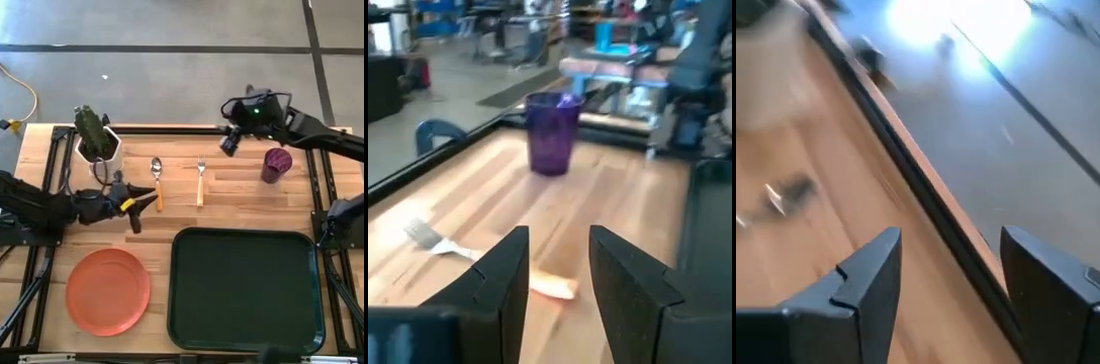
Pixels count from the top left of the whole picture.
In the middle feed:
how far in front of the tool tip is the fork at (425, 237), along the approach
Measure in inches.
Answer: The forward offset of the fork at (425, 237) from the gripper's fingertips along the tool axis is 9.1 inches.
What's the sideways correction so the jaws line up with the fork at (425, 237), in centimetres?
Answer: To be in line with the fork at (425, 237), the fingertips should slide 13.3 centimetres left.
